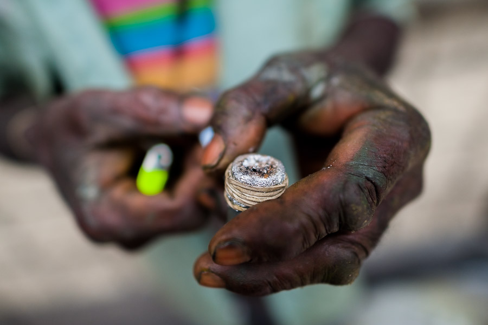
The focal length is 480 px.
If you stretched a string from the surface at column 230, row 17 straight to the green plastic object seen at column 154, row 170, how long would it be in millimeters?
Roughly 76 mm in a straight line.

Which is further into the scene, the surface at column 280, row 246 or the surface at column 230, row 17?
The surface at column 230, row 17 is the more distant one.

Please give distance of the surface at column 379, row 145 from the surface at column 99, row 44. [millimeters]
About 134 mm.

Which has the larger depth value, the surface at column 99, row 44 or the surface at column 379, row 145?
The surface at column 99, row 44, by depth.

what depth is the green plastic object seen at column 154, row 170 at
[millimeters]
Somewhere near 202 mm.

